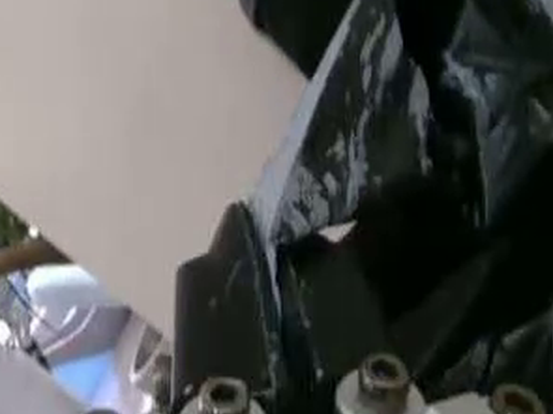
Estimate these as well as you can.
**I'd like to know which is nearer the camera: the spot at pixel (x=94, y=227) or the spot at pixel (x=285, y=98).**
The spot at pixel (x=285, y=98)

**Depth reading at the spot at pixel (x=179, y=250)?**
650 mm

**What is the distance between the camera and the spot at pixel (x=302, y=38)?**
444 mm

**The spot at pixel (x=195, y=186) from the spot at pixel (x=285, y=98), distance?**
130 mm

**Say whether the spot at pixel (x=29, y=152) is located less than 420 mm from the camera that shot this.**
No

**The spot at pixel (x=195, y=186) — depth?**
595 mm

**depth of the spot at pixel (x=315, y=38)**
440 mm

